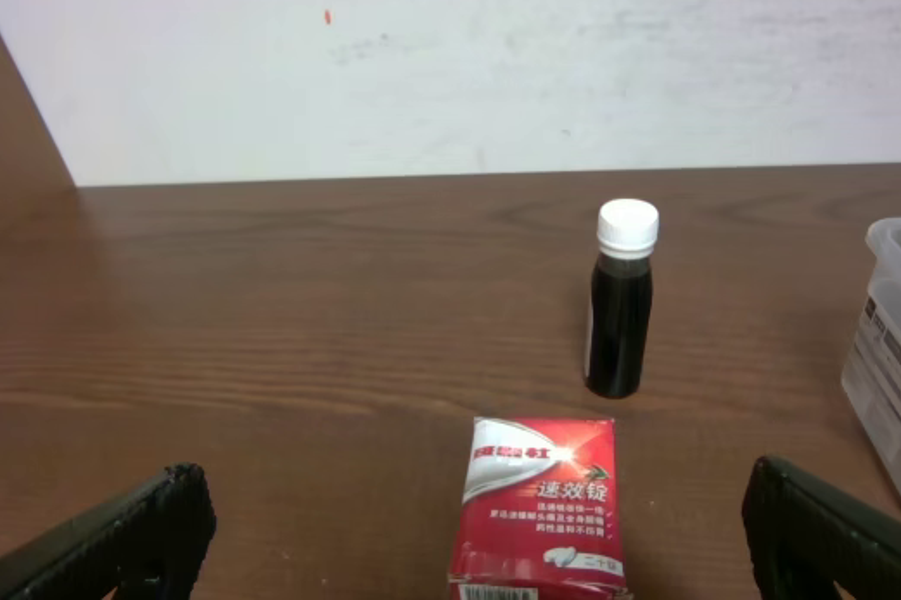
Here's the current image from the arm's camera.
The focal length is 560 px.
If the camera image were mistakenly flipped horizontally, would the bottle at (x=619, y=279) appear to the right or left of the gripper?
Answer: left
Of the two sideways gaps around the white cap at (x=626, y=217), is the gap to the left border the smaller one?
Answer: no
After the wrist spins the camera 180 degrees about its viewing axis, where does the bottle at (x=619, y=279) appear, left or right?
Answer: left
